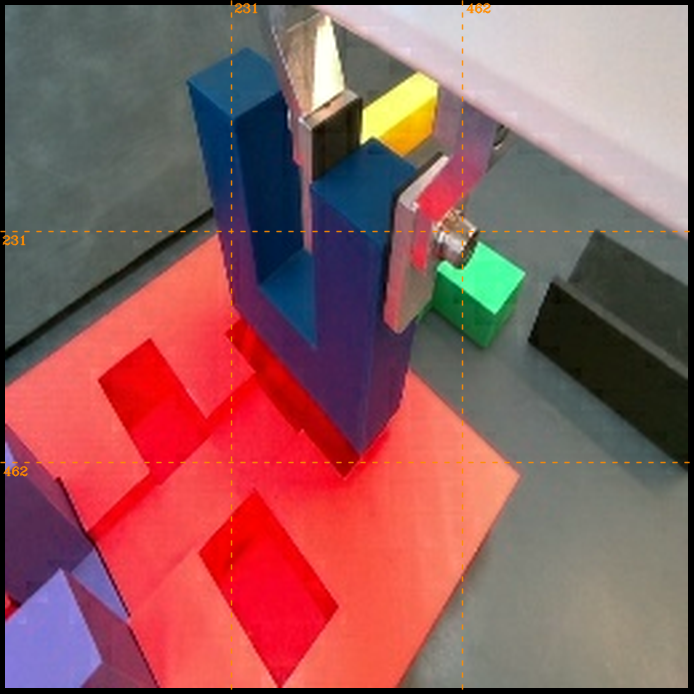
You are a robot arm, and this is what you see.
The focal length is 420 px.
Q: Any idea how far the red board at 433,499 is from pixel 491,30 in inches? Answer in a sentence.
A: I get 6.6 inches.
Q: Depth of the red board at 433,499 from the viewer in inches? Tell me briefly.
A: Around 8.0 inches.
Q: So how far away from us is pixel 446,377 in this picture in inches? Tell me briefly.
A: Close to 12.1 inches.
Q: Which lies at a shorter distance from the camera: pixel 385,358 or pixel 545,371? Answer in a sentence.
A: Pixel 385,358 is nearer the lens.
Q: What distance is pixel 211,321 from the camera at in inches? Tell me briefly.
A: Somewhere near 10.3 inches.
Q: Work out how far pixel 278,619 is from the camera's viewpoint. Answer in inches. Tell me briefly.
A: Looks like 8.6 inches.
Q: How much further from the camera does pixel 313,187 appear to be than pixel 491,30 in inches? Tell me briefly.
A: by 2.7 inches
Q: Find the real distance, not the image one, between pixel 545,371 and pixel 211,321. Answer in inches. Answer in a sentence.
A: That's roughly 9.4 inches.
